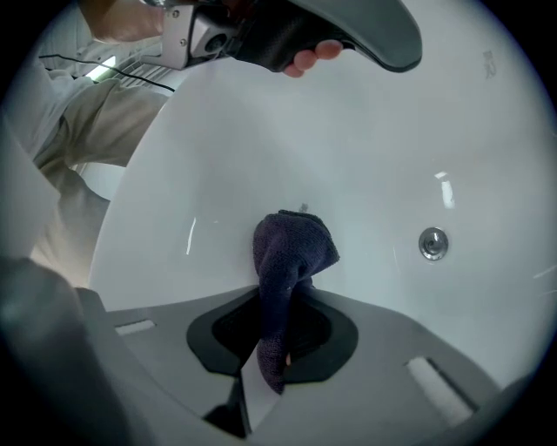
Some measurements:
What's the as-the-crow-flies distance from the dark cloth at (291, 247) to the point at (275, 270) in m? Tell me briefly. Close to 0.019 m.
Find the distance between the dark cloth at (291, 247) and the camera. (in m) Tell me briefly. Roughly 0.085 m from the viewpoint.
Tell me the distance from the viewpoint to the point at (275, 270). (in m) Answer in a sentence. The depth is 0.084 m.
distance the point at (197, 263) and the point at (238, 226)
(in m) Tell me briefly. 0.067 m or so.
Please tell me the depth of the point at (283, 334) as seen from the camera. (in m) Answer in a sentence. It's 0.084 m away.
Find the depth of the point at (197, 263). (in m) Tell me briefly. Close to 0.137 m.
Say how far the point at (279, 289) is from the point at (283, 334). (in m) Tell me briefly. Somewhere around 0.041 m.
